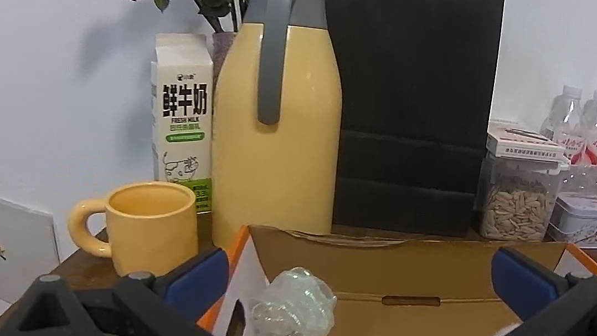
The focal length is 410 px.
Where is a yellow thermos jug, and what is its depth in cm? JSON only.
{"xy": [278, 88], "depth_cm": 35.0}
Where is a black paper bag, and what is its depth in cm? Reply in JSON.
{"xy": [417, 51], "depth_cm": 51.2}
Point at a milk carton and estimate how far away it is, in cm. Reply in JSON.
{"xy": [183, 66], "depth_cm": 46.3}
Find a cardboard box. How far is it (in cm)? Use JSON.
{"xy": [413, 301], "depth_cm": 38.4}
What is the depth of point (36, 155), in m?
0.680
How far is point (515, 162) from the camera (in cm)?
50.3
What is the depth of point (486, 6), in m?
0.482
